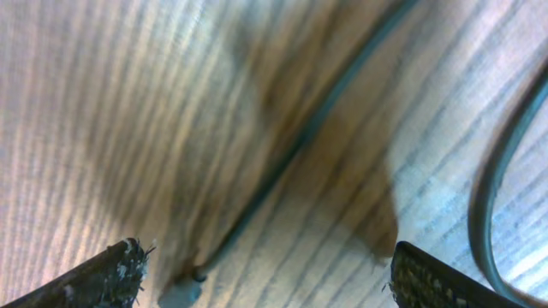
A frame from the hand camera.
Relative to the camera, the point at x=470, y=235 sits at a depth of 0.095 m.
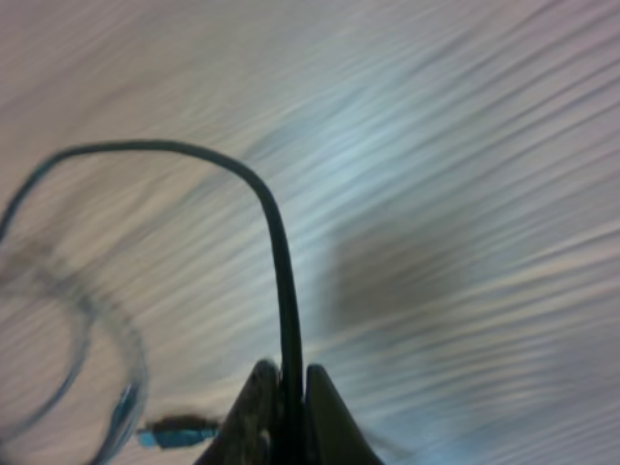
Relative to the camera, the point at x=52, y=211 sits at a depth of 0.258 m.
